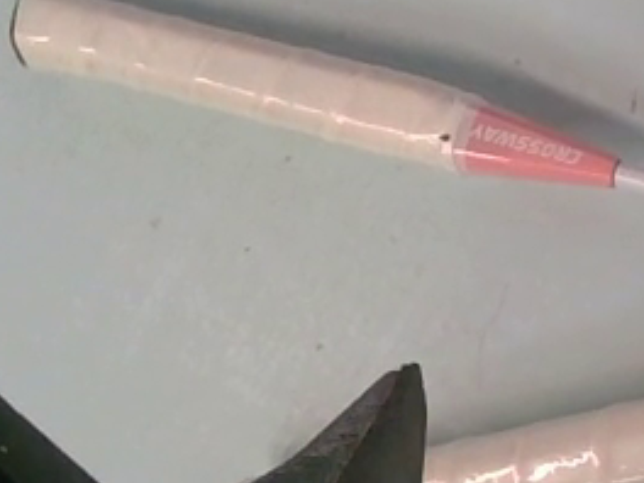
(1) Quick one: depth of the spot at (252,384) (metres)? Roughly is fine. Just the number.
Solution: 0.36
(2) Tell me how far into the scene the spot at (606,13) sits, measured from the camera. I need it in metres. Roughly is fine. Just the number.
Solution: 0.31
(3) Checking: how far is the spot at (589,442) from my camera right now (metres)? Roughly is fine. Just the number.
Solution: 0.29
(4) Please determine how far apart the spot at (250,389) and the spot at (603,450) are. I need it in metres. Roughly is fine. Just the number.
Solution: 0.13
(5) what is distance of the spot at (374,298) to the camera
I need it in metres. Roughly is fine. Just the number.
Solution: 0.34
